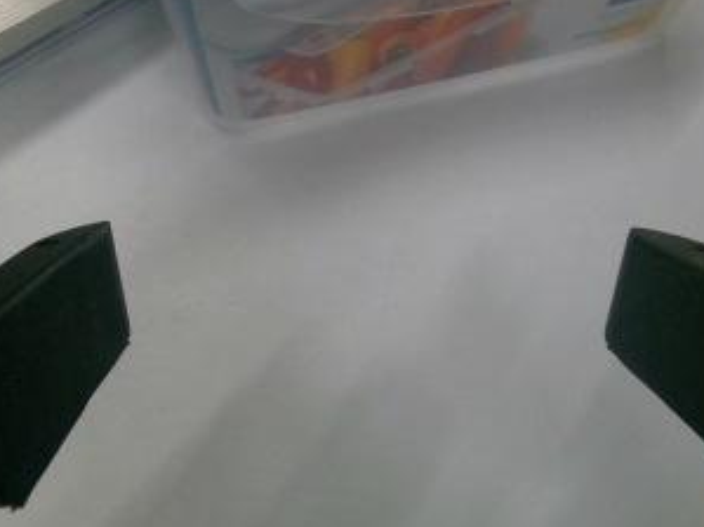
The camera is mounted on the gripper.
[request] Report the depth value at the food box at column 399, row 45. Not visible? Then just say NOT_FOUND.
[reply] Somewhere near 16.6 centimeters.
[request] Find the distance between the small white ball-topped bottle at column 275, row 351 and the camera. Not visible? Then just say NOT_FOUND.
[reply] NOT_FOUND
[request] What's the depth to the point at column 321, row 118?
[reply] 18.2 centimeters.
